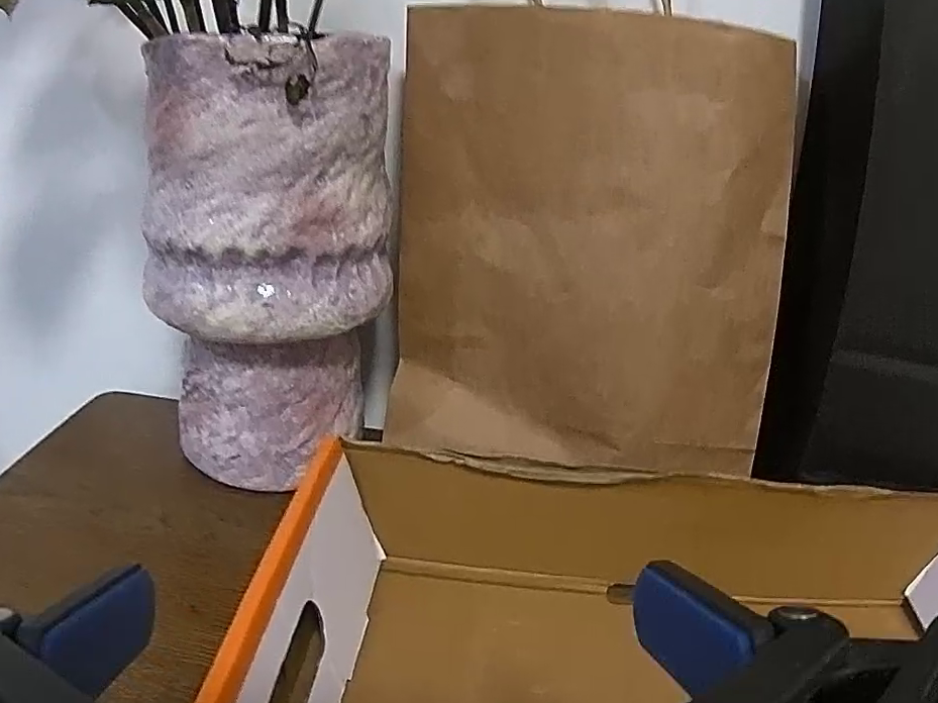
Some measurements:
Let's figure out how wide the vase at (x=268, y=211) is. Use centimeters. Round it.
13 centimeters wide.
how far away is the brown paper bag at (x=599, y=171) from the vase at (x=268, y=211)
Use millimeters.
It comes to 161 millimeters.
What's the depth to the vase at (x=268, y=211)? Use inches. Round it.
Approximately 13 inches.
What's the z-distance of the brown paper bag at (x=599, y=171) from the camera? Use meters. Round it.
Estimated at 0.35 meters.
